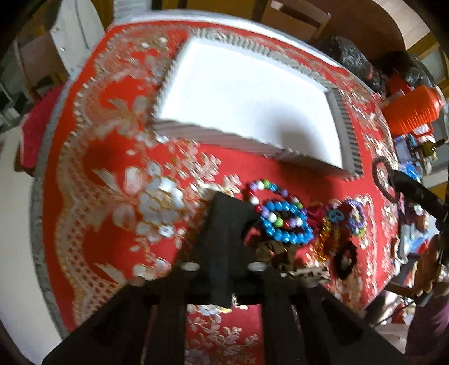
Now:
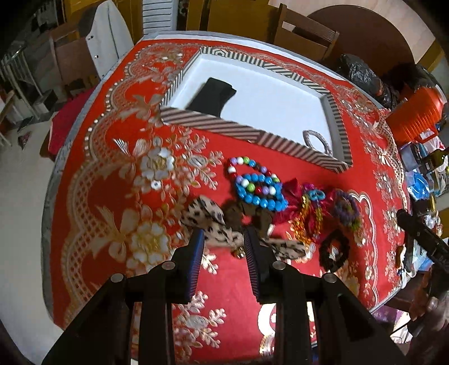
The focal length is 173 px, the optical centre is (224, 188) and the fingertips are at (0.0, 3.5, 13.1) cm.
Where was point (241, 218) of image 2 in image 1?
[269, 256]
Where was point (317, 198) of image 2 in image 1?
[337, 219]
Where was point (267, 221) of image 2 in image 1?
[293, 252]
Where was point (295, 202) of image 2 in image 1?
[316, 224]
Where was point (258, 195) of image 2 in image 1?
[286, 230]
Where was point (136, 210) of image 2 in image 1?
[149, 264]
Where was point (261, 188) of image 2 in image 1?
[289, 221]
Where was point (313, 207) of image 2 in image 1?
[332, 228]
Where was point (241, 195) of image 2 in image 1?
[269, 232]
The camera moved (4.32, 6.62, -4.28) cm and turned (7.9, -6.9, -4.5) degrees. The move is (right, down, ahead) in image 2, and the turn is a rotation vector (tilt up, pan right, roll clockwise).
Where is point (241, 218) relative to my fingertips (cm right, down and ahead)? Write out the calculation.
In image 1: (269, 256)
Lens distortion: too large to triangulate
Estimated depth ≈ 19.8 cm
Right of the camera = (x − centre x) × depth / focal length = (241 − 224) × 19.8 / 173 = 1.9 cm
Down from the camera = (y − centre y) × depth / focal length = (218 − 188) × 19.8 / 173 = 3.4 cm
Offset = (right, down, depth) − fingertips = (1.9, 3.4, 19.8) − (0.0, 3.5, 13.1) = (1.9, -0.1, 6.7) cm
Between the fingers? no
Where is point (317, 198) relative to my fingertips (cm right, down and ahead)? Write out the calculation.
In image 1: (337, 219)
Lens distortion: too large to triangulate
Estimated depth ≈ 21.2 cm
Right of the camera ≈ 12.7 cm
Down from the camera ≈ 1.3 cm
Offset = (right, down, depth) − fingertips = (12.7, 1.3, 21.2) − (0.0, 3.5, 13.1) = (12.7, -2.2, 8.1) cm
Between the fingers? no
